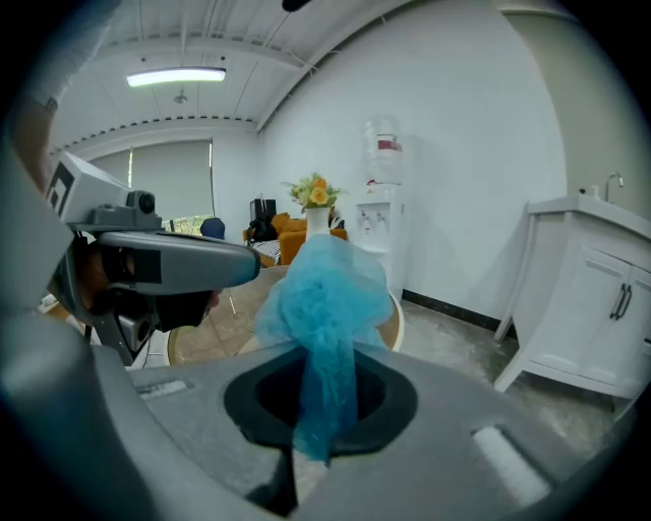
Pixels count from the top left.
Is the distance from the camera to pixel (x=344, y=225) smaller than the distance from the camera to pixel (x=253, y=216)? Yep.
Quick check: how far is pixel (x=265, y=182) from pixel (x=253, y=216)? ~0.89 m.
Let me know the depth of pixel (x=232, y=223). ~3.01 m.
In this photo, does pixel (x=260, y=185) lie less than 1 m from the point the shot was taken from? Nope.
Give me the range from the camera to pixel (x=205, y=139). ~2.26 m.
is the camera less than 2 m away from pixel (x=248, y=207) Nope.
